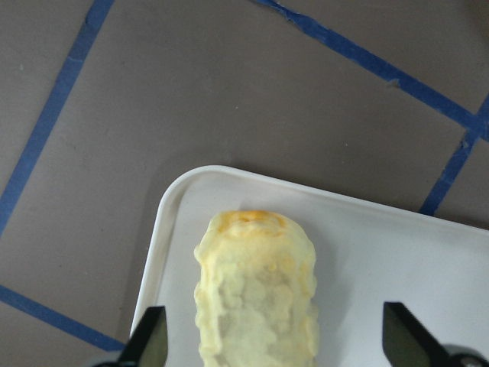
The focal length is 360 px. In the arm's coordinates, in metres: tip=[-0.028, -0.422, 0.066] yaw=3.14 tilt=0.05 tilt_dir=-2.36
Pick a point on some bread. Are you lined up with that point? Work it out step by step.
Bread: pixel (257, 317)
Spot straight below the gripper: (267, 291)
Gap right in the image ≈ -0.006 m
Gap up in the image ≈ -0.014 m
Image right, in the arm's axes = (cos(yaw), sin(yaw)) = (cos(3.14), sin(3.14)) = (-1.000, 0.002)
Image up, in the arm's axes = (-sin(yaw), cos(yaw)) = (-0.002, -1.000)
Move = gap right × image right + gap up × image up = -0.006 × (-1.000, 0.002) + (-0.014) × (-0.002, -1.000) = (0.006, 0.014) m
Target = tip + move = (-0.028, -0.422) + (0.006, 0.014) = (-0.022, -0.408) m
Distance to move = √(0.006² + 0.014²) = 0.015 m
Lined up (within 0.02 m)? 0.015 < 0.02, so yes
